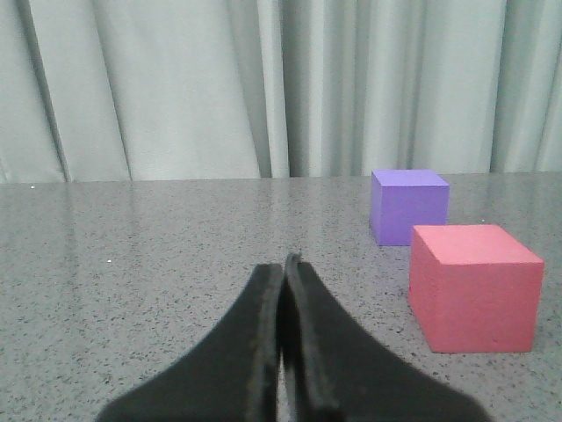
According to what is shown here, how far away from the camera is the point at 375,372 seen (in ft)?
0.217

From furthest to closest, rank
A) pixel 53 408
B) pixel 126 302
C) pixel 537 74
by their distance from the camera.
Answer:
pixel 537 74 → pixel 126 302 → pixel 53 408

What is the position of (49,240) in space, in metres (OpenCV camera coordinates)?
(-0.237, 0.050, 0.443)

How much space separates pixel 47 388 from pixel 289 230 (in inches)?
10.28

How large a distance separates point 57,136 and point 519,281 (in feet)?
2.065

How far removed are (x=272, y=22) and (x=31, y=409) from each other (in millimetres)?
524

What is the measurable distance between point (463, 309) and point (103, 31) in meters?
0.589

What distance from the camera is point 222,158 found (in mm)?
652

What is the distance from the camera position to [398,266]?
14.48 inches

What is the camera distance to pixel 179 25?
23.81 inches

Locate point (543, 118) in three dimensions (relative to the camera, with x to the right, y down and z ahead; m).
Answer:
(0.387, -0.108, 0.643)

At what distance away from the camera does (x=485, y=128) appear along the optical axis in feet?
2.104

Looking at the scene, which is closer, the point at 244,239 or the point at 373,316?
the point at 373,316

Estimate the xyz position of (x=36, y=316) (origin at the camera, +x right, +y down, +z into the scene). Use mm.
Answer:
(-175, 89, 310)

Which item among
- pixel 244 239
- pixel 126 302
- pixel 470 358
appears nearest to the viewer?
pixel 470 358

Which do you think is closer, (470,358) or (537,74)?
(470,358)

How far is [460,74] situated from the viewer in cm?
62.5

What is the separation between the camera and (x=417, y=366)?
0.818 ft

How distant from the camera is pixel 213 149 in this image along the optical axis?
0.648 m

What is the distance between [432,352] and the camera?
0.260 metres

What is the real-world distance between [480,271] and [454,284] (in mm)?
16

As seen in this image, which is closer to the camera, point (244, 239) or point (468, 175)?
point (244, 239)

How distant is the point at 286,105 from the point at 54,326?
1.494 feet
